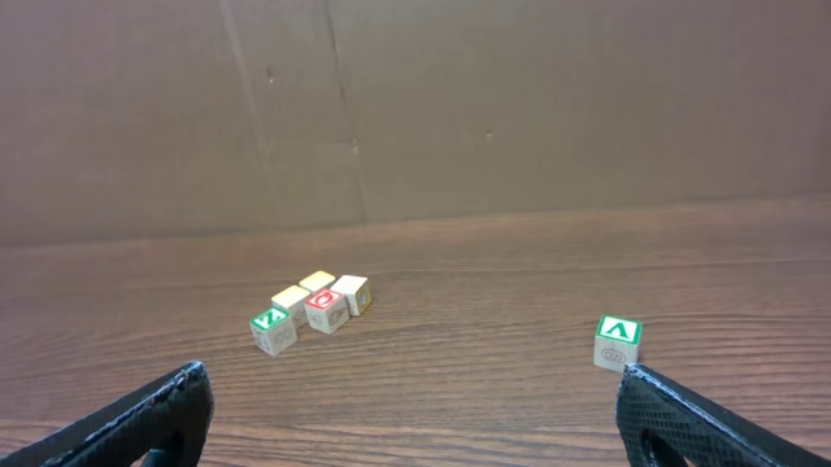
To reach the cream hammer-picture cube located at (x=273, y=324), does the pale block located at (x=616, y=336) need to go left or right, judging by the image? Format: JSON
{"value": "left"}
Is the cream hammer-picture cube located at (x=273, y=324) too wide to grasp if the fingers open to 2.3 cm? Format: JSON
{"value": true}
